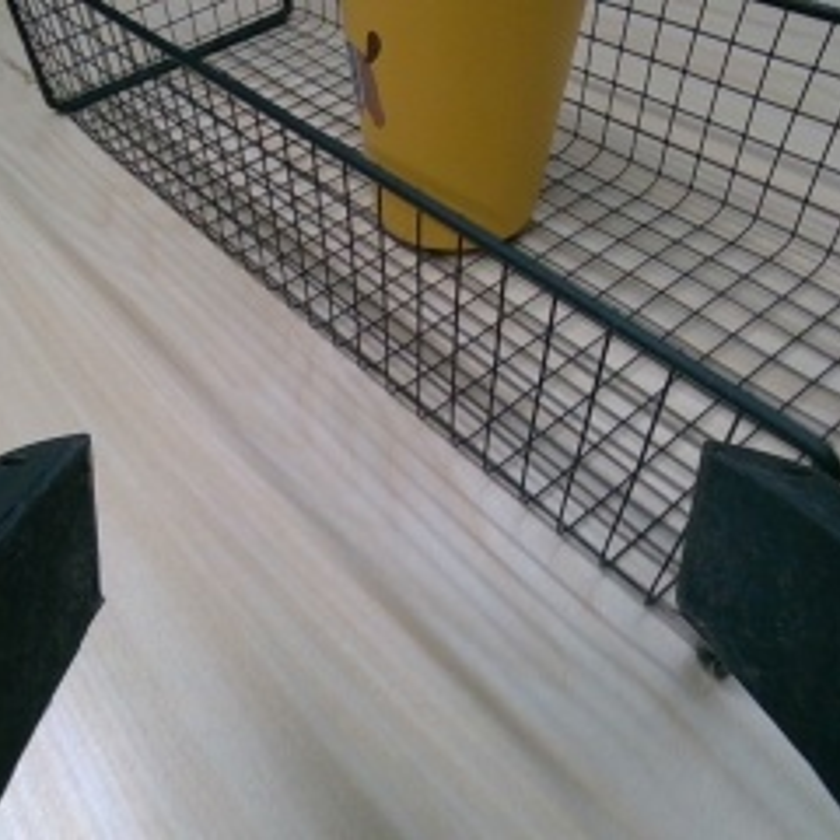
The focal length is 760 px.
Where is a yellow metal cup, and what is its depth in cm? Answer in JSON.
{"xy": [467, 106], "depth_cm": 22.4}
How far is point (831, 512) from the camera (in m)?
0.071
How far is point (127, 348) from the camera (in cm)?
25.9
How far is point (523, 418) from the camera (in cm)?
22.1
